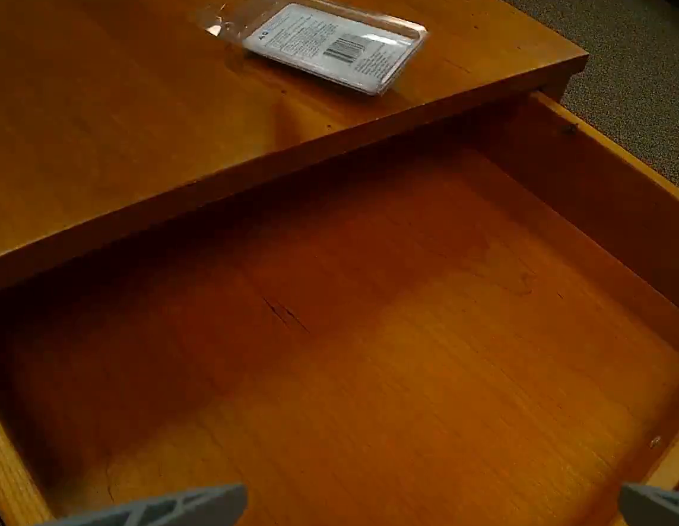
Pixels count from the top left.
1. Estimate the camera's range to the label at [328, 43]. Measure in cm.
37.2 cm
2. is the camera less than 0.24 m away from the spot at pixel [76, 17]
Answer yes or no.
no
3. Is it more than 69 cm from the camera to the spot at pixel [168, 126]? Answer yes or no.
no
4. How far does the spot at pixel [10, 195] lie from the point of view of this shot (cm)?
26.8 cm
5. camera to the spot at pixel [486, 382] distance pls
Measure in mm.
348 mm
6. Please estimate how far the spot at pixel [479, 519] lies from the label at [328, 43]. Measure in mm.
297 mm
